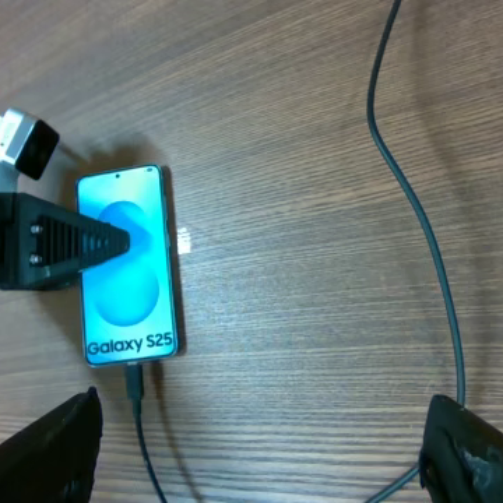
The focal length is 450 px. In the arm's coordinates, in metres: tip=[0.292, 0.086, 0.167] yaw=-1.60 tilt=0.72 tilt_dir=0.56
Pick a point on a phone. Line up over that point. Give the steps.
Phone: at (129, 316)
Where the gripper would land: (404, 357)
Gap right in the picture ≈ -0.190 m
Gap up in the picture ≈ 0.022 m
Picture right, in the arm's axes = (cos(yaw), sin(yaw)) = (cos(-1.60), sin(-1.60)) = (-0.029, -1.000)
Picture up, in the arm's axes = (-sin(yaw), cos(yaw)) = (1.000, -0.029)
Move = gap right × picture right + gap up × picture up = -0.190 × (-0.029, -1.000) + 0.022 × (1.000, -0.029) = (0.028, 0.189) m
Goal = tip + move = (0.292, 0.086) + (0.028, 0.189) = (0.320, 0.275) m
Length of the move = √(0.028² + 0.189²) = 0.191 m
Lined up before moving (within 0.02 m)? 0.191 ≥ 0.02, so no
